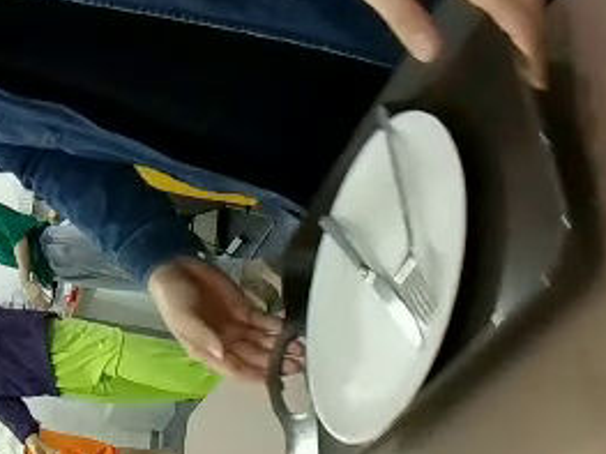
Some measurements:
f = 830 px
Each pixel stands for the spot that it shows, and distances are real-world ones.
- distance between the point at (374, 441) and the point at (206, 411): 27.5 inches
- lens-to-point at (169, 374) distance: 115.5 inches
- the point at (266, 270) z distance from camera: 147.2 inches
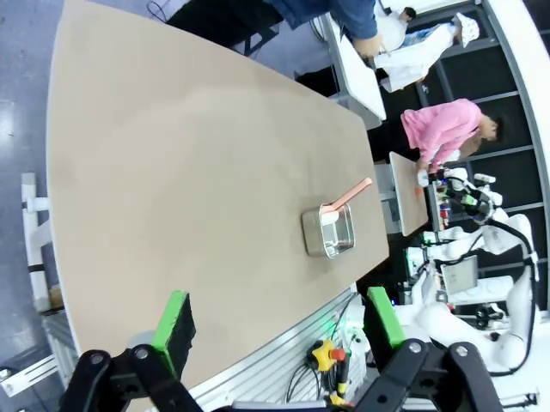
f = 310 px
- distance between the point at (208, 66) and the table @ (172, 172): 9.4 inches
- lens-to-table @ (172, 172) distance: 17.5 inches
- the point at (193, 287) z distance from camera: 17.3 inches
